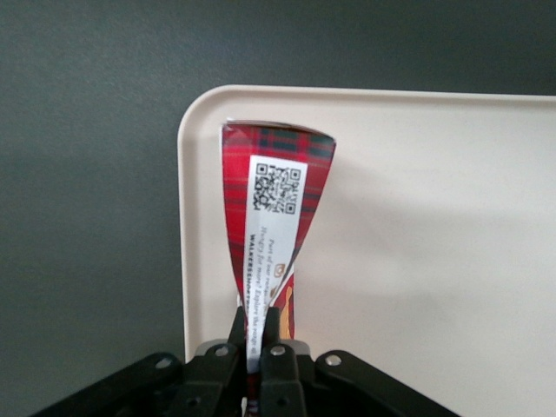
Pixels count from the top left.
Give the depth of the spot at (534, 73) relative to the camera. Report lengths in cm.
It's about 21.8 centimeters away.
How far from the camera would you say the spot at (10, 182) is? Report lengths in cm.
21.2 centimeters from the camera.
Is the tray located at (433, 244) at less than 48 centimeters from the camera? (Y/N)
Y
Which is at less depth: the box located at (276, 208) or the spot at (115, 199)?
Pretty sure it's the box located at (276, 208).
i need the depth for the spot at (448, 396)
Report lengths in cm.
It's about 25.6 centimeters away.
